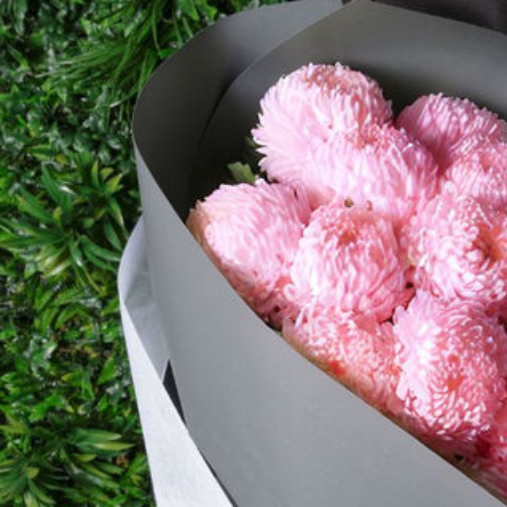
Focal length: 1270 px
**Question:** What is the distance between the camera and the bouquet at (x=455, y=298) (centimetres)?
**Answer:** 88.8 cm

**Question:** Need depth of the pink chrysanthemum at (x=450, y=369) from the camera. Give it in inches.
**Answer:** 33.1 in

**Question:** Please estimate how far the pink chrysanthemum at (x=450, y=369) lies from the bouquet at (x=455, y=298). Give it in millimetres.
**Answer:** 67 mm

